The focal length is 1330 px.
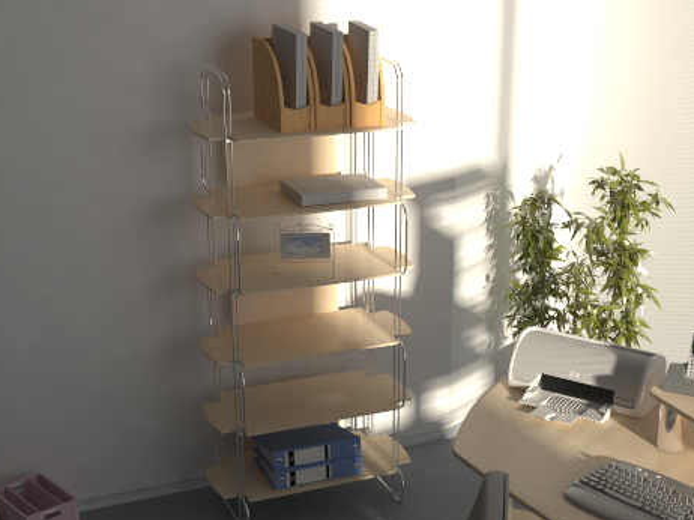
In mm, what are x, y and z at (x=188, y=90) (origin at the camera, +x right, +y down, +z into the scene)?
(-512, -549, 4449)

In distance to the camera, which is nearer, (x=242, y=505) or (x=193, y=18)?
(x=193, y=18)

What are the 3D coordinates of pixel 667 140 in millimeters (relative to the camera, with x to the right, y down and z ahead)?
(1261, -471, 5191)

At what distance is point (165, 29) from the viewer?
4.36m

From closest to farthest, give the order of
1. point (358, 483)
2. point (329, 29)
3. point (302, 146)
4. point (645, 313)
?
1. point (329, 29)
2. point (302, 146)
3. point (358, 483)
4. point (645, 313)

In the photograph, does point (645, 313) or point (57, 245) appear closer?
point (57, 245)

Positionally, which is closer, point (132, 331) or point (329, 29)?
point (329, 29)

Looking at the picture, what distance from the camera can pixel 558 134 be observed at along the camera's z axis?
17.7ft

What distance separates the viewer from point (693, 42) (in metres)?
5.02

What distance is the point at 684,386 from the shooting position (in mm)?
3527

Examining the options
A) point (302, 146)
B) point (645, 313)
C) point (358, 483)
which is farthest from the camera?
point (645, 313)

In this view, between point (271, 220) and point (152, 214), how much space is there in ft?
1.37

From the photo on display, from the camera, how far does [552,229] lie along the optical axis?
204 inches

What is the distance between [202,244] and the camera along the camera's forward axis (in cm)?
463

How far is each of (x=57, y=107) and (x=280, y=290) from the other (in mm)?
897

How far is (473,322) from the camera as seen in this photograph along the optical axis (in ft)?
17.2

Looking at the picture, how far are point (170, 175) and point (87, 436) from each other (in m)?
0.96

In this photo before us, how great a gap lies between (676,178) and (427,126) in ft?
3.59

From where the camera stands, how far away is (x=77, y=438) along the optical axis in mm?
4674

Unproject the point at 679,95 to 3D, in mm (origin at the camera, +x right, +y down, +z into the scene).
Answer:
(1287, -638, 5111)

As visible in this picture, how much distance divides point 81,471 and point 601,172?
2.22 m

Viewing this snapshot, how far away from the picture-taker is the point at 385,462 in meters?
4.77

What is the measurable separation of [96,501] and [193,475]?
1.16 ft
